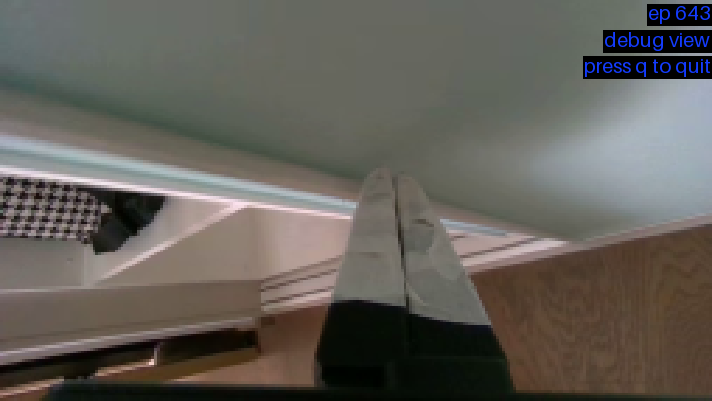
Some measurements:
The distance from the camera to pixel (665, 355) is 60 centimetres.
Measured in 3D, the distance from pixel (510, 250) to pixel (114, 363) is 100 centimetres.
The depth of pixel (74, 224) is 73 centimetres.
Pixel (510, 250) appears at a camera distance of 70 centimetres.
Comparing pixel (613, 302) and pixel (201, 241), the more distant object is pixel (201, 241).
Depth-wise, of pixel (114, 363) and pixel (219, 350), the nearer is pixel (114, 363).
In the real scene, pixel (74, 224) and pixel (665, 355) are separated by 112 centimetres, point to point.
